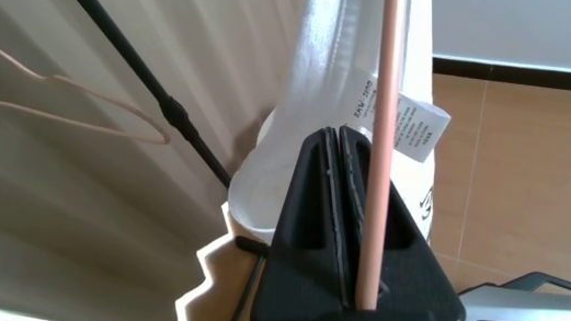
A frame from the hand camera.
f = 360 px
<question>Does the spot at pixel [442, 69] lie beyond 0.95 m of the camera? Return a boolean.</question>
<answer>True</answer>
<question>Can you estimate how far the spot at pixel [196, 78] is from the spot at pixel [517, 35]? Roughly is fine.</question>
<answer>Around 1.3 m.</answer>
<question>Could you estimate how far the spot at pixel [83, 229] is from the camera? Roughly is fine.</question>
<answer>Around 0.9 m.</answer>
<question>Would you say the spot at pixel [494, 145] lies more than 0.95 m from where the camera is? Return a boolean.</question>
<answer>True</answer>
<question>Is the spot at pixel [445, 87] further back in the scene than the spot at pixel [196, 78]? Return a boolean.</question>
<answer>True</answer>
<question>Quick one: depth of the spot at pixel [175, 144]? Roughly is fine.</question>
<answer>Around 1.1 m.</answer>
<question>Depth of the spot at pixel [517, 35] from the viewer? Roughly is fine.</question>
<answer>Around 1.4 m.</answer>
